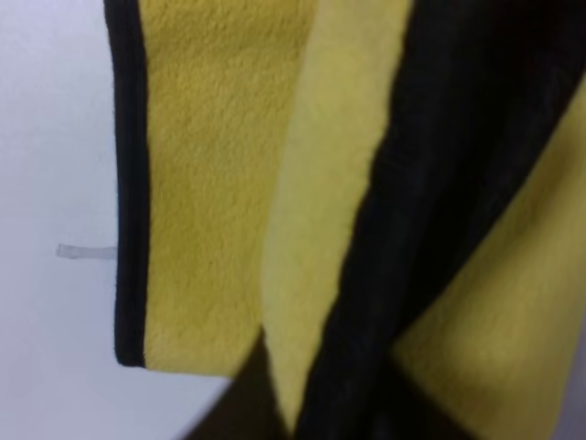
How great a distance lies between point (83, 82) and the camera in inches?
7.66

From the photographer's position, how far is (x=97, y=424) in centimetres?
21.4

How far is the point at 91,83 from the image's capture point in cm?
19.4

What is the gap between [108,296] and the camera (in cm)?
20.5

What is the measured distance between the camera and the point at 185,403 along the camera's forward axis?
8.30 inches

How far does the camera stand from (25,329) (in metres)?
0.210

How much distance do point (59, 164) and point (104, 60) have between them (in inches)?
1.57

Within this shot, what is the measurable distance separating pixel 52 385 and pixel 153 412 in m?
0.039

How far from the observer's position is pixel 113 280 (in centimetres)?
20.4

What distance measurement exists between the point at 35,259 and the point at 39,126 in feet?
0.159

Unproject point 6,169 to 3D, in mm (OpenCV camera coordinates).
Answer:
(-103, -18, 201)

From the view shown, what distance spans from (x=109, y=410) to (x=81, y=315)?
3.8cm

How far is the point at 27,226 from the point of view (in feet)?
0.669

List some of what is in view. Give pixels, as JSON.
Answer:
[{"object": "yellow towel", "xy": [206, 183]}]

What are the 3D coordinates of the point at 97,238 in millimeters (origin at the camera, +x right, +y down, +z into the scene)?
(-71, 6, 203)
